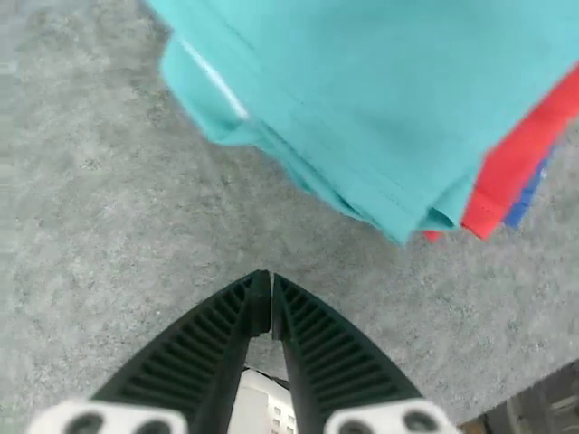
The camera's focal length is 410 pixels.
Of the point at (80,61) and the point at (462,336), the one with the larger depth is the point at (462,336).
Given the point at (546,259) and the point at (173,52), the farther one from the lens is the point at (546,259).
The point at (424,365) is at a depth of 25.5 centimetres.
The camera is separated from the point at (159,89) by 21.8 centimetres.
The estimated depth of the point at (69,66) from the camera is 21.5 centimetres.
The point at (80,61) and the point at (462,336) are 27.0 centimetres apart.
